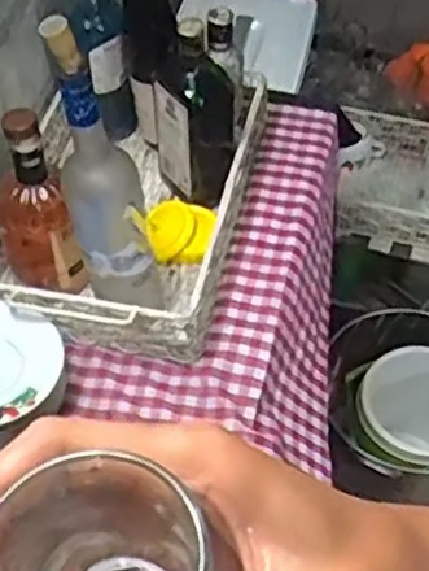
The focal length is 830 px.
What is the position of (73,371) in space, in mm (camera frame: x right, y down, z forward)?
(-155, 95, 909)

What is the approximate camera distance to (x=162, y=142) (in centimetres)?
102.1

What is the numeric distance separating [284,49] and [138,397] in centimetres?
90.7

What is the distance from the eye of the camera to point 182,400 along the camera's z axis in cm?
87.4

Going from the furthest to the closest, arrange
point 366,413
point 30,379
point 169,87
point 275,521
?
1. point 366,413
2. point 169,87
3. point 30,379
4. point 275,521

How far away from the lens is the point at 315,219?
1.067 meters

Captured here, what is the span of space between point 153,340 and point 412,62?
1015 mm

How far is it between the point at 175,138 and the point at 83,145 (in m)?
0.248

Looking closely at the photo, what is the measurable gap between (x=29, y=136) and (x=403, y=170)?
0.985 m

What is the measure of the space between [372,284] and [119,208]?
42.54 inches

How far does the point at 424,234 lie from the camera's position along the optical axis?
1.484 meters

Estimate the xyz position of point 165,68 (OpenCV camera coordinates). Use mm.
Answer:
(-56, -245, 954)

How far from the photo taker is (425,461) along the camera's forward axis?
1377 millimetres

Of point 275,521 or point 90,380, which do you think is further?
point 90,380

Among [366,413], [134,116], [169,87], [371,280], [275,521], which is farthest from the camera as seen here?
[371,280]

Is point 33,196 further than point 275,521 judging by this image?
Yes

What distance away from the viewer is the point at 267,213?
1044mm

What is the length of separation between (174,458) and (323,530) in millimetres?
46

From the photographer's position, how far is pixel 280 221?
1.041 m

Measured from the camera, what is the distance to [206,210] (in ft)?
3.322

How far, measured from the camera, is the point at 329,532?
223mm

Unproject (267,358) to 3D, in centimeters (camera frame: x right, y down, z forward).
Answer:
(5.9, 8.1, 91.6)

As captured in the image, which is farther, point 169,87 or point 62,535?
point 169,87
